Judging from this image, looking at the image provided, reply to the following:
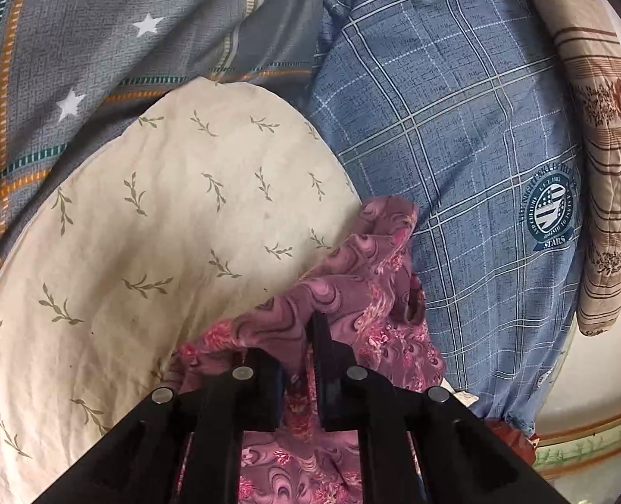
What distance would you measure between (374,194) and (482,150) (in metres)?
0.154

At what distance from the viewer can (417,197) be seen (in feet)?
1.022

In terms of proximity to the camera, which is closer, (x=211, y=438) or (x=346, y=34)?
(x=211, y=438)

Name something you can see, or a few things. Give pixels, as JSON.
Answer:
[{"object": "small pink-purple floral garment", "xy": [357, 273]}, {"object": "round badge", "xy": [553, 207]}, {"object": "brown striped cloth", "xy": [607, 144]}]

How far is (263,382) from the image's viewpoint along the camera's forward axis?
0.256 feet

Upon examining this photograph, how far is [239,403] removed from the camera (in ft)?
0.220

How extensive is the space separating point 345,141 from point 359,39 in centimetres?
12.4

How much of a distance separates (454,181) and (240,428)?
0.335m

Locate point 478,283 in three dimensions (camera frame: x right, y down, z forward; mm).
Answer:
(275, 50, 368)

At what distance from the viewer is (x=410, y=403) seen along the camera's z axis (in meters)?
0.067

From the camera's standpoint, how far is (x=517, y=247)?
1.035 feet

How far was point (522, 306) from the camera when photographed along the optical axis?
1.179 feet

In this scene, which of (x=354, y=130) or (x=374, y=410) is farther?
(x=354, y=130)

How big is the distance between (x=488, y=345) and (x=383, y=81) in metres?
0.508

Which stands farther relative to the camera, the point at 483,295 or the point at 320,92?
the point at 483,295

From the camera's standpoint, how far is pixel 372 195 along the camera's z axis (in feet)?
1.051

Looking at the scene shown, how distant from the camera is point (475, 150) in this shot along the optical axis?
26.2cm

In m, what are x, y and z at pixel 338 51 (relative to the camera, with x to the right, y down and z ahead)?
(0.032, -0.215, 0.224)
